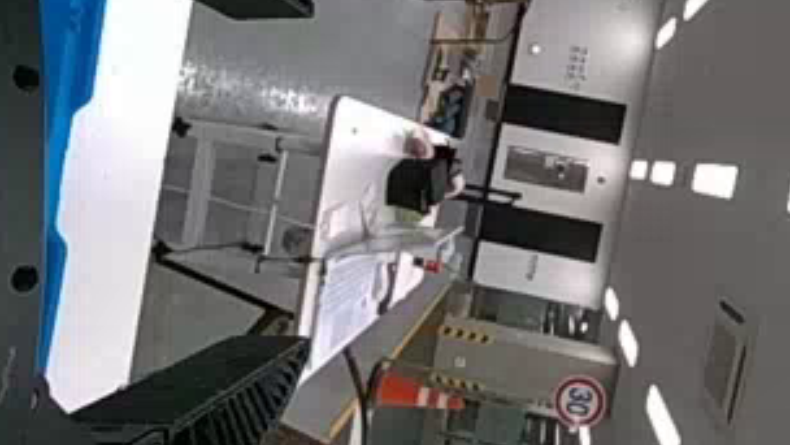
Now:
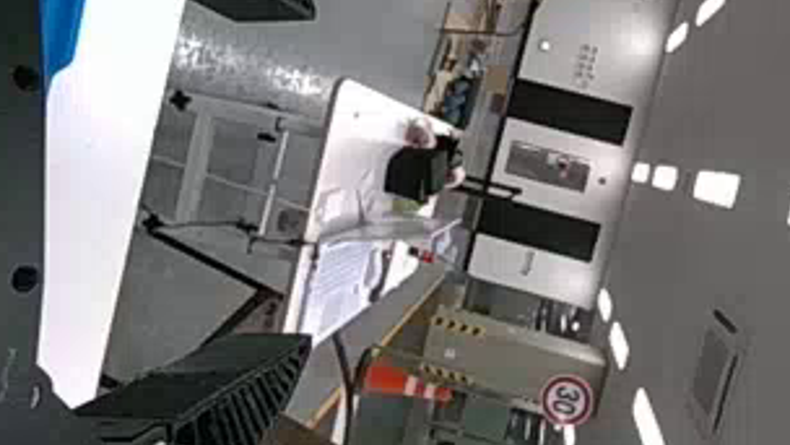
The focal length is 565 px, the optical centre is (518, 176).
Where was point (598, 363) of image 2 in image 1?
[609, 362]
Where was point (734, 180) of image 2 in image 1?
[731, 172]
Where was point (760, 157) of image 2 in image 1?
[756, 148]
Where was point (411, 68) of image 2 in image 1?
[404, 81]
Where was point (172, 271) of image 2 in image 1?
[181, 297]
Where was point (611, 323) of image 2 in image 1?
[620, 322]
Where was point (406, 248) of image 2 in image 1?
[411, 259]
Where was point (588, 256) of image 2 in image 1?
[592, 257]
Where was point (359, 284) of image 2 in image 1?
[367, 298]
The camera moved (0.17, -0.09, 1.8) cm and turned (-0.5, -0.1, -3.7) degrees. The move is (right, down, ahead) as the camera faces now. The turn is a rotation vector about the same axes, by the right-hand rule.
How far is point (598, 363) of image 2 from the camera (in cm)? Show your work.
Same point in image 1: (609, 362)
Lens distortion: small
Without the rotation = (609, 362) rotated by (0.5, 0.1, 3.7) degrees = (598, 362)
Parallax in y = 362 - 363 = -1 px, too small to triangulate
Depth by eye ≈ 752.2 cm
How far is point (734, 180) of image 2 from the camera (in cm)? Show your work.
Same point in image 1: (731, 172)
Lens distortion: small
Without the rotation = (731, 172) rotated by (0.5, 0.1, 3.7) degrees = (732, 181)
Parallax in x = 732 - 734 = -2 px, too small to triangulate
Depth by eye ≈ 472.2 cm
